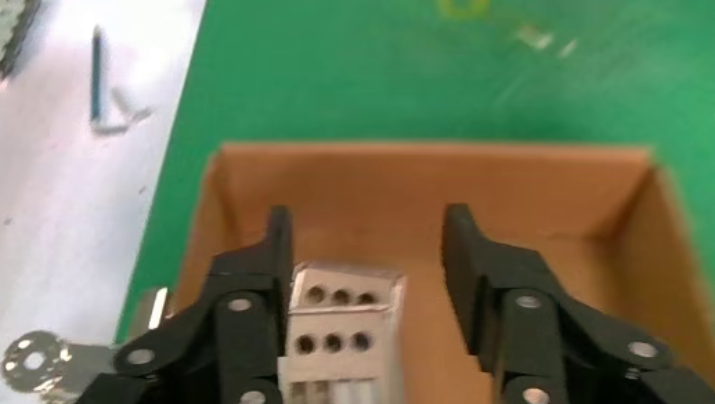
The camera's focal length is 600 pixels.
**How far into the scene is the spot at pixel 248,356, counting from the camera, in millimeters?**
Somewhere near 102 mm.

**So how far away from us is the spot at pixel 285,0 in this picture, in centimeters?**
Depth: 38.7 cm.

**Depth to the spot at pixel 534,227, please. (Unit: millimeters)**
The spot at pixel 534,227 sits about 277 mm away.

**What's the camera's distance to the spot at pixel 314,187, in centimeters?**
About 27.0 cm.

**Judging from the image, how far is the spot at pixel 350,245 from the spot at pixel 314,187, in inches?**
About 1.4 in.

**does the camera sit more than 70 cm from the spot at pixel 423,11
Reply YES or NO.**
NO.

